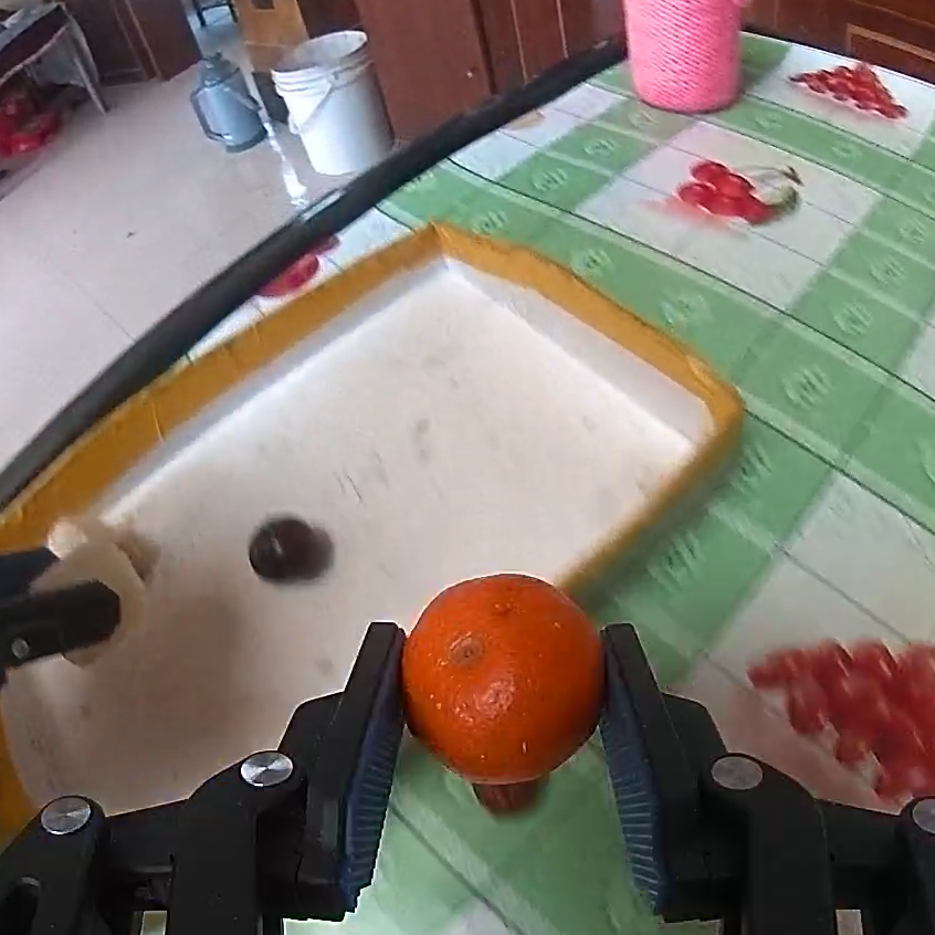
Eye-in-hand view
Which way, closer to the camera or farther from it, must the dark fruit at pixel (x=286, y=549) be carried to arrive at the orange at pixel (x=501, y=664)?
closer
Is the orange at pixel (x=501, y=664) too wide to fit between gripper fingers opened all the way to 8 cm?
nope
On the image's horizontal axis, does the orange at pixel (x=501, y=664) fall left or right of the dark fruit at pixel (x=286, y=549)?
right
